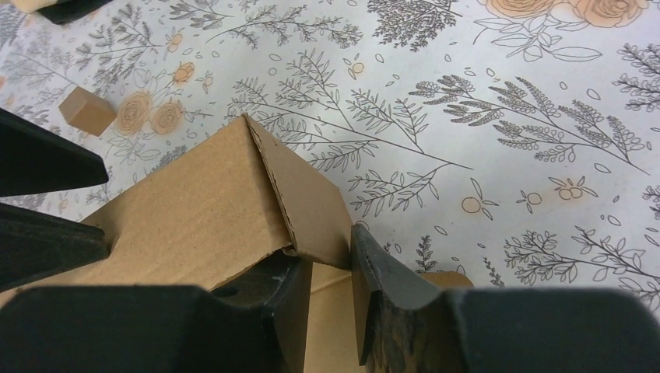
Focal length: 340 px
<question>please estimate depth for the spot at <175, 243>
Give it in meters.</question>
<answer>The spot at <175, 243> sits about 0.107 meters away.</answer>
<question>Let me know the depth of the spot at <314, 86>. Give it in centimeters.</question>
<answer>The camera is 21.6 centimeters from the spot at <314, 86>.</answer>
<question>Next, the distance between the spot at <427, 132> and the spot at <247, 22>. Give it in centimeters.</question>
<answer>Looks like 16.8 centimeters.</answer>
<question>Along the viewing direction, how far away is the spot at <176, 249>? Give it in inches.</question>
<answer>4.2 inches.</answer>
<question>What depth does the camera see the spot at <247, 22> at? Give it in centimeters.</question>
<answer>It's about 25.4 centimeters away.</answer>
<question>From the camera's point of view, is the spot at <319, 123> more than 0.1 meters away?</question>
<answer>yep</answer>
